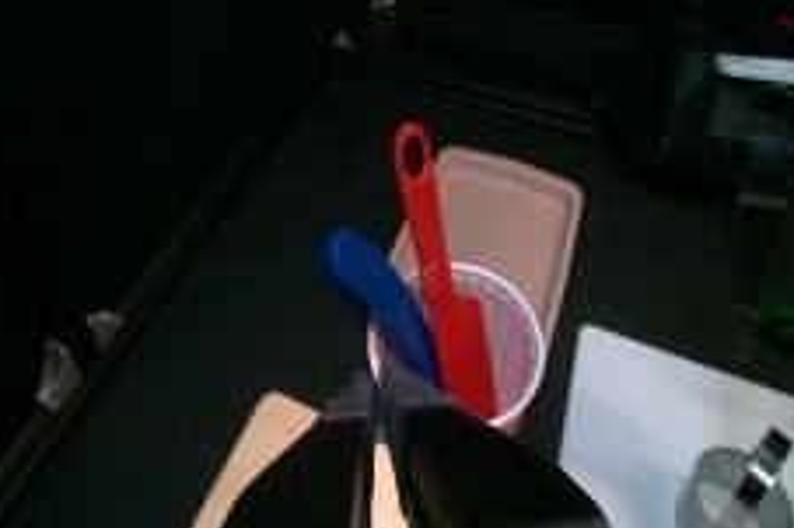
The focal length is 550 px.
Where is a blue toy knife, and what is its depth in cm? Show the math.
Position in the image: (369, 284)
Endpoints: (327, 235), (436, 354)
Size in pixels = √((436 - 327)² + (354 - 235)²) = 161 px
Real size ≈ 9.1 cm
Depth = focal length · real size / size in pixels = 550 · 9.1 / 161 = 31.1 cm
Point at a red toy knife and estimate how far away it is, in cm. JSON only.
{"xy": [428, 236], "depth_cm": 31.4}
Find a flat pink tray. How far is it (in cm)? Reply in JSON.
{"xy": [522, 208], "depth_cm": 53.6}
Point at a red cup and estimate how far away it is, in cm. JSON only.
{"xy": [491, 358], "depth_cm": 35.0}
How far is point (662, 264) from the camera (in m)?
0.485
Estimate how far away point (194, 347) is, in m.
0.456
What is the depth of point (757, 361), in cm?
42.2
